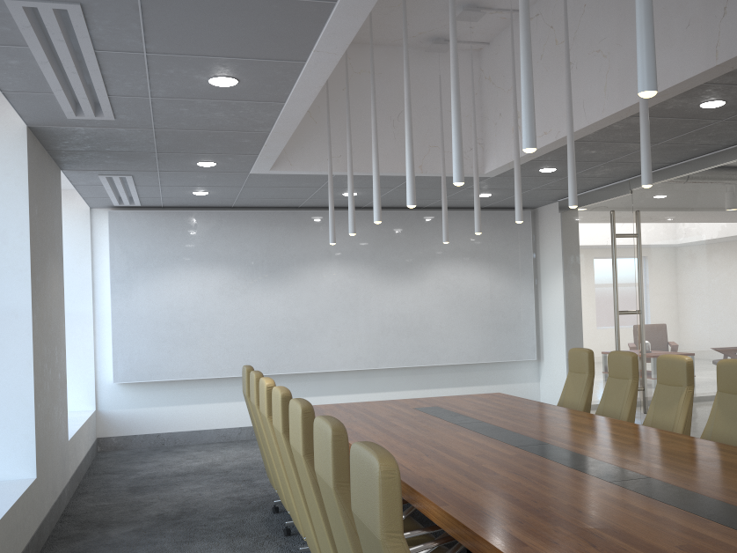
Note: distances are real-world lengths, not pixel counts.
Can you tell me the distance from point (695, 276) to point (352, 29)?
6.06m

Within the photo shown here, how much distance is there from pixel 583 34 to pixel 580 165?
7.59ft

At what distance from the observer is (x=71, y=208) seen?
447 inches

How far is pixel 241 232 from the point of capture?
462 inches

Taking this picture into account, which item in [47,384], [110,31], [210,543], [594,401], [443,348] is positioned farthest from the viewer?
[443,348]

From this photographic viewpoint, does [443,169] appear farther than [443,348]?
No

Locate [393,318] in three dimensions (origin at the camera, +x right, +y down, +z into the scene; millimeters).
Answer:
(395, 657, 12226)

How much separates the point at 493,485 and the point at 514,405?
3.47 meters

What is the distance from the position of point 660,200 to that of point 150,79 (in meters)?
6.60

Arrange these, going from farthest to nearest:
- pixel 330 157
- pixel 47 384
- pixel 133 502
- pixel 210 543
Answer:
pixel 330 157
pixel 133 502
pixel 47 384
pixel 210 543

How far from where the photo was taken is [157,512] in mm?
7554

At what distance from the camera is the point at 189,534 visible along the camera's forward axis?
6.73 meters

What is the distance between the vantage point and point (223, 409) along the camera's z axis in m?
11.7

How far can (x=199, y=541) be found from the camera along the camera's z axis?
6.53 metres

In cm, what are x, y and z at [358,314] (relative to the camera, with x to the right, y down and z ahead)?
(-15, 59, 1209)

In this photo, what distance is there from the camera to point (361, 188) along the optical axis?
1035cm

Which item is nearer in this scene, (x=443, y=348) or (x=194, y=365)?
(x=194, y=365)

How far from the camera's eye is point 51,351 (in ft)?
24.5

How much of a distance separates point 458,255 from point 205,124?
6.54 meters

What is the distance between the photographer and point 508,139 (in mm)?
8782

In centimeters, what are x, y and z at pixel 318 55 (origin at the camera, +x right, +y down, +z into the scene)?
(-31, -139, 497)

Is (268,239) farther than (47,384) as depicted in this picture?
Yes

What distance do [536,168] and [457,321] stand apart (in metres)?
3.81
